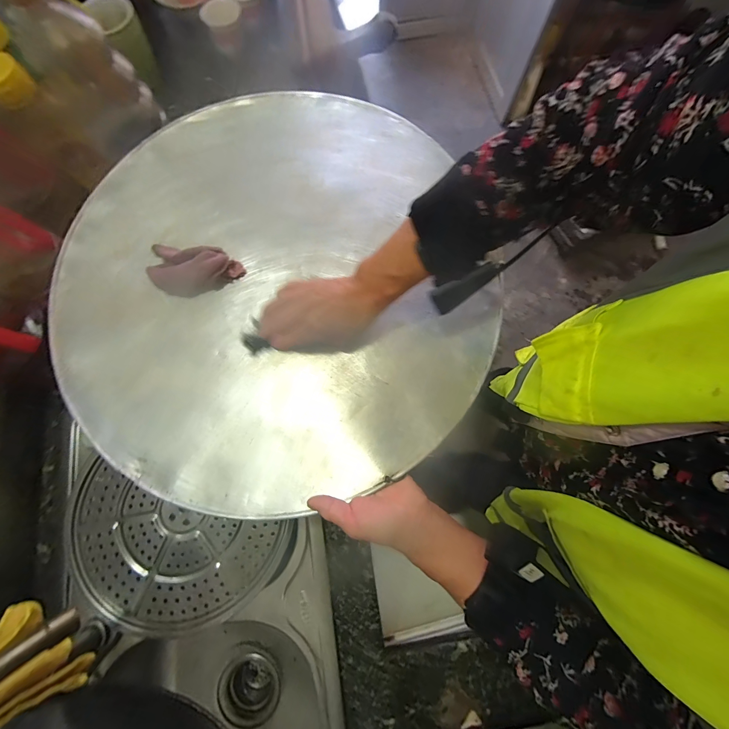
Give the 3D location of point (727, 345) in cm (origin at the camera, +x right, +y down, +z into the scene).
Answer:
(17.2, -0.9, 15.2)

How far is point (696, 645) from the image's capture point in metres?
0.158

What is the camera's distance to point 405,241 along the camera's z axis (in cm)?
31.2

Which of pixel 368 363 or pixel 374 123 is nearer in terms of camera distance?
pixel 368 363

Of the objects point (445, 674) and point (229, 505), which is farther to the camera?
point (445, 674)

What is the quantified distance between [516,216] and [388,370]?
8.07 inches

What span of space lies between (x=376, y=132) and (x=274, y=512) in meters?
0.526

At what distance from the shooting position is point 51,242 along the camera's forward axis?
449 mm

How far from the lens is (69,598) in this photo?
0.462 meters

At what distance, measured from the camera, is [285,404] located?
38.5 cm

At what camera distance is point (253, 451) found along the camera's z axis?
1.231 feet

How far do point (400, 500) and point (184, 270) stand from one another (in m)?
0.374

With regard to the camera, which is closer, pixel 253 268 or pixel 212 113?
pixel 253 268

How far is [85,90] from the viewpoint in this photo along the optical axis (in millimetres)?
438

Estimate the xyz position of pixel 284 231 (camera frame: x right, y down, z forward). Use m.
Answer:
(-0.111, -0.182, 0.441)

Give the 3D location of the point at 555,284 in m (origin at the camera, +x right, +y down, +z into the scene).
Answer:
(0.847, -0.356, 1.426)

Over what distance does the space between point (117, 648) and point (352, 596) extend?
34.4 cm

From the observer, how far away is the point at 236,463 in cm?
37.2

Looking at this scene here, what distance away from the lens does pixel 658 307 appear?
18.6 centimetres

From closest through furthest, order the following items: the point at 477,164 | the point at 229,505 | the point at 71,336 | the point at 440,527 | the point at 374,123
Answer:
the point at 477,164 < the point at 440,527 < the point at 229,505 < the point at 71,336 < the point at 374,123

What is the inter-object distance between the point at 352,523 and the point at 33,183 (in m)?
0.644

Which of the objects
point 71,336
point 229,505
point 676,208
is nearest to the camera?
point 676,208

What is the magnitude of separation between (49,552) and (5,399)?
0.243m
